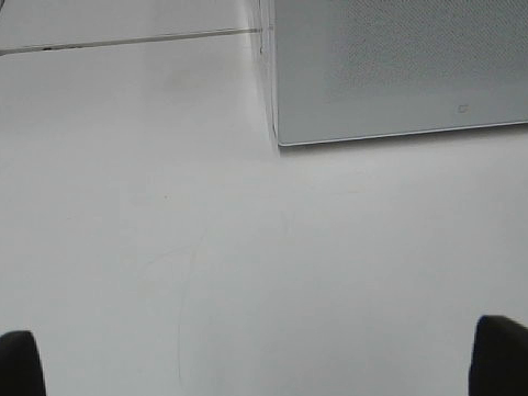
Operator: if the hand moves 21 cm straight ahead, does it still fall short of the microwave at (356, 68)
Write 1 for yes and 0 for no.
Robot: 1
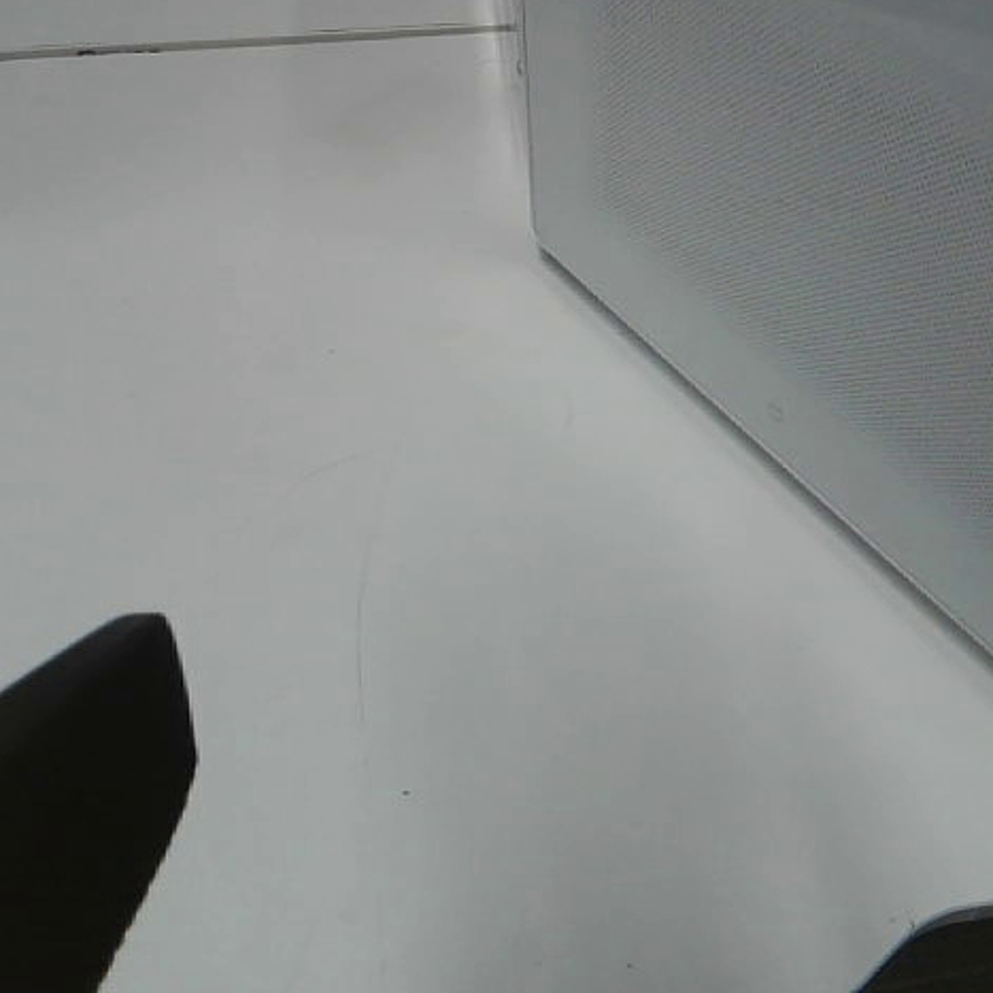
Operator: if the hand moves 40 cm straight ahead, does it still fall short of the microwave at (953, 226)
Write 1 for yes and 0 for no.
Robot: 0
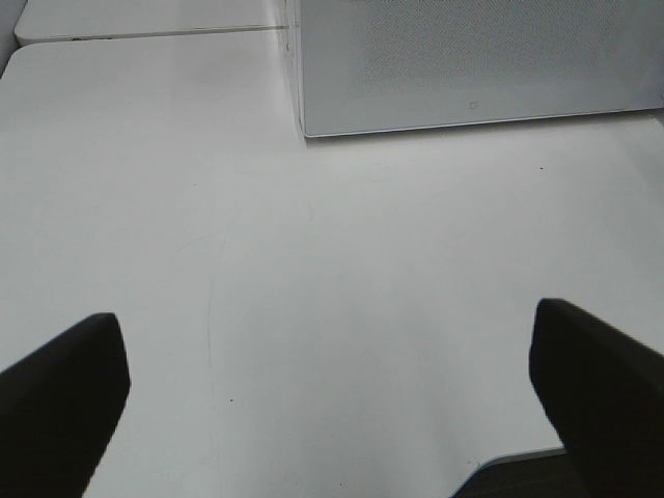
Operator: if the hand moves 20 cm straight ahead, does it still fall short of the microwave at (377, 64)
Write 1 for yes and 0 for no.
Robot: 1
